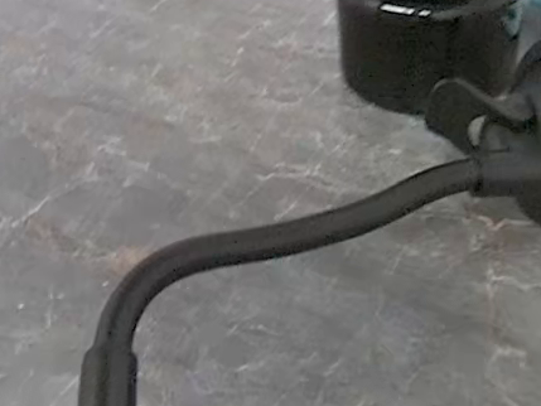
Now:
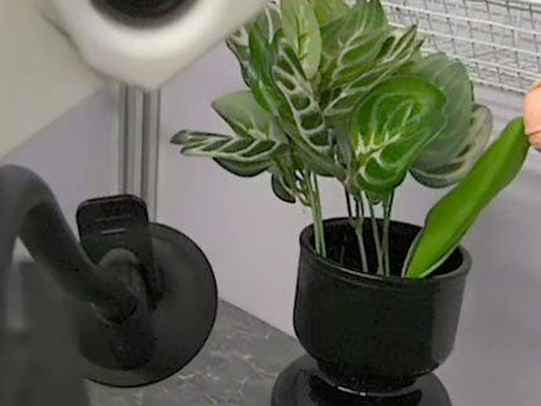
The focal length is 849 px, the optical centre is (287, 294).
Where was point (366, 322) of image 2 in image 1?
out of view
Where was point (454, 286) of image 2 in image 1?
out of view
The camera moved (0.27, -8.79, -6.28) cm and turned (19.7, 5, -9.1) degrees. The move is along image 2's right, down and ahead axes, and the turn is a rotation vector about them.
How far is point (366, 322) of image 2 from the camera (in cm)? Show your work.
Match in image 1: out of view, so can't triangulate
Depth by eye ≈ 43.4 cm
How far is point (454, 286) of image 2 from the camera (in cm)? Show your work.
Match in image 1: out of view, so can't triangulate
Depth by eye ≈ 43.7 cm
